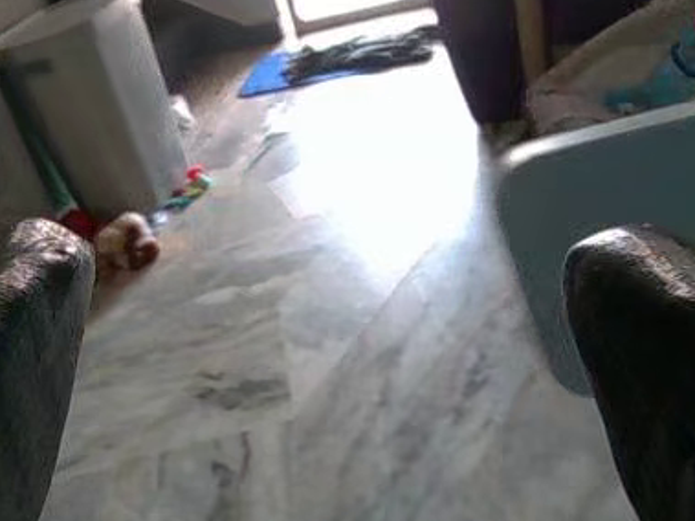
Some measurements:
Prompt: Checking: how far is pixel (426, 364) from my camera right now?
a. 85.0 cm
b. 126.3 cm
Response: b

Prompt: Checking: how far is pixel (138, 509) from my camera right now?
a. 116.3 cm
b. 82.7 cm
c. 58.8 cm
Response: a

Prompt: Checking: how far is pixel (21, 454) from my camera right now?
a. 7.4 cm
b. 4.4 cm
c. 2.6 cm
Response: a

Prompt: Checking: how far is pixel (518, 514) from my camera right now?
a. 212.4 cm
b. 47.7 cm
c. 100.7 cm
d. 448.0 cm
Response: c

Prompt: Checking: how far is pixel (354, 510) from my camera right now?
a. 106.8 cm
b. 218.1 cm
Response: a

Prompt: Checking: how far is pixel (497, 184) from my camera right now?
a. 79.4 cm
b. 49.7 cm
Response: b

